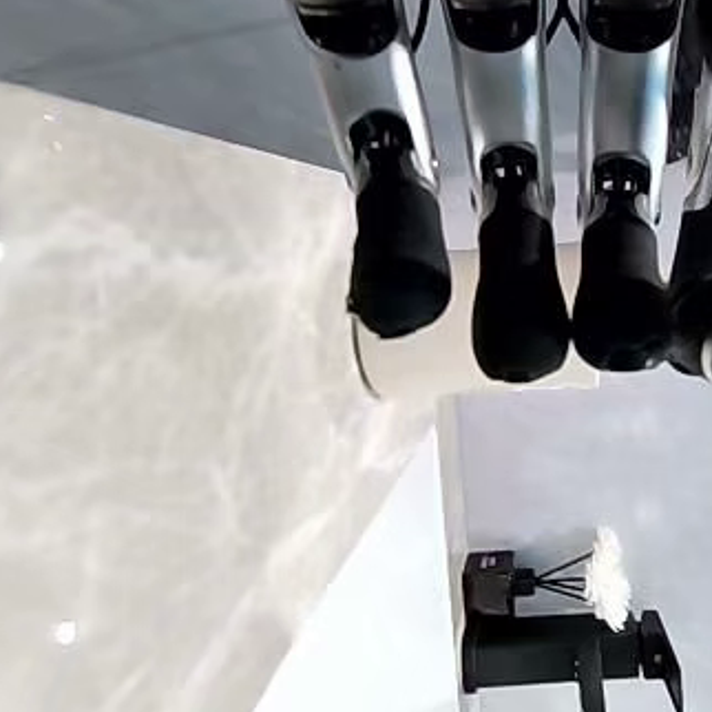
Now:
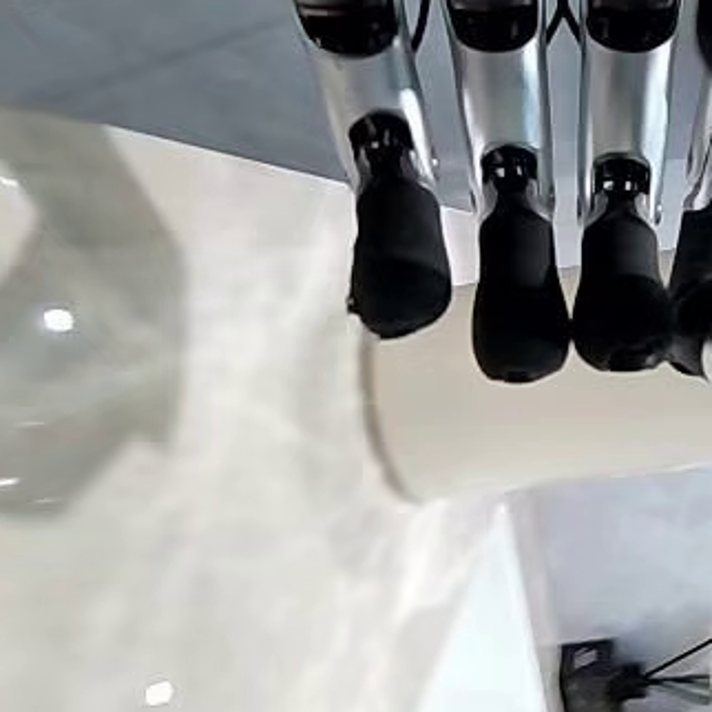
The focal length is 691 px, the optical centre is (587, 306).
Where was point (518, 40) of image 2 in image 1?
on the gripper
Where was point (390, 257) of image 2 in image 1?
on the gripper
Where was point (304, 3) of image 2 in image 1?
on the gripper
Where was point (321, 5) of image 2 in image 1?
on the gripper
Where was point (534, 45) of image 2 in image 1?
on the gripper
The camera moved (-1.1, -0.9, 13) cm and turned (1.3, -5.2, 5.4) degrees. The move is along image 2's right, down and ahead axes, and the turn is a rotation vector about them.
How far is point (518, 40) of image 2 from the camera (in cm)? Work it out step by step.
Same point in image 1: it moves with the camera, so can't triangulate
Estimated depth ≈ 12.8 cm
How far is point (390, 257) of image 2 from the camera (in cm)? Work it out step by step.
Same point in image 1: it moves with the camera, so can't triangulate
Estimated depth ≈ 11.9 cm
